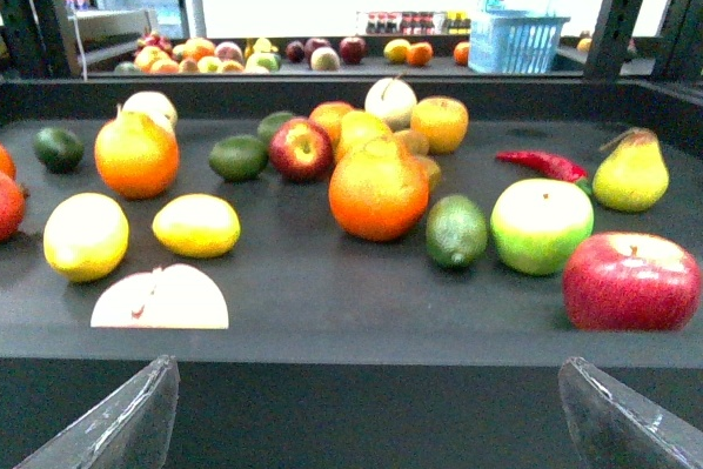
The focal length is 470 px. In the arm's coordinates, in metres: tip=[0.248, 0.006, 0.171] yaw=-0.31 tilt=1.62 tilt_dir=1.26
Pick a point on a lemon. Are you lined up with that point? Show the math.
Lemon: pixel (194, 225)
Going straight down, the gripper lands: below the picture
Gap right in the picture ≈ -0.133 m
Gap up in the picture ≈ 0.317 m
Picture right, in the arm's axes = (cos(yaw), sin(yaw)) = (cos(-0.31), sin(-0.31)) = (0.952, -0.305)
Picture up, in the arm's axes = (-sin(yaw), cos(yaw)) = (0.305, 0.952)
Move = gap right × picture right + gap up × picture up = -0.133 × (0.952, -0.305) + 0.317 × (0.305, 0.952) = (-0.030, 0.342) m
New position = tip + move = (0.248, 0.006) + (-0.030, 0.342) = (0.218, 0.348) m
Distance to move = √((-0.030)² + 0.342²) = 0.343 m
Lined up (within 0.02 m)? 0.343 ≥ 0.02, so no
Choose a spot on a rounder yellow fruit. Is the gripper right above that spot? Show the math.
Rounder yellow fruit: pixel (86, 234)
Going straight down, the gripper lands: below the picture
Gap right in the picture ≈ -0.214 m
Gap up in the picture ≈ 0.280 m
Picture right, in the arm's axes = (cos(yaw), sin(yaw)) = (cos(-0.31), sin(-0.31)) = (0.952, -0.305)
Picture up, in the arm's axes = (-sin(yaw), cos(yaw)) = (0.305, 0.952)
Move = gap right × picture right + gap up × picture up = -0.214 × (0.952, -0.305) + 0.280 × (0.305, 0.952) = (-0.118, 0.332) m
New position = tip + move = (0.248, 0.006) + (-0.118, 0.332) = (0.130, 0.338) m
Distance to move = √((-0.118)² + 0.332²) = 0.352 m
Lined up (within 0.02 m)? 0.352 ≥ 0.02, so no
